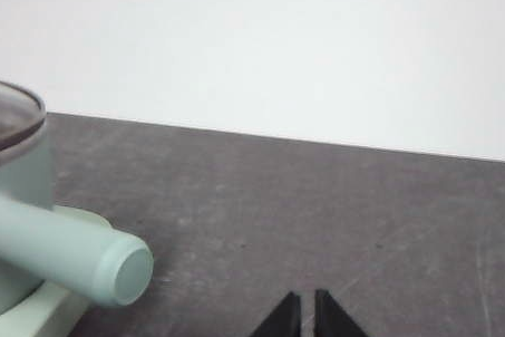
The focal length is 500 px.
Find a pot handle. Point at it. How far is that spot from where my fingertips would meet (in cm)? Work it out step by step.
Where the fingertips would meet: pixel (309, 308), depth ≈ 12.3 cm
Pot handle: pixel (104, 262), depth ≈ 20.1 cm
Forward = object depth - fingertip depth = 20.1 - 12.3 = 7.8 cm
Right of the fingertips ≈ -8.1 cm
Down from the fingertips ≈ 0.0 cm
Distance = √(forward² + right² + down²) = √(7.8² + (-8.1)² + 0.0²) = 11.2 cm
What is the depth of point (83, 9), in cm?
67.8
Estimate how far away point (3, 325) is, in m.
0.249
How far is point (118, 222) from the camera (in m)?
0.464
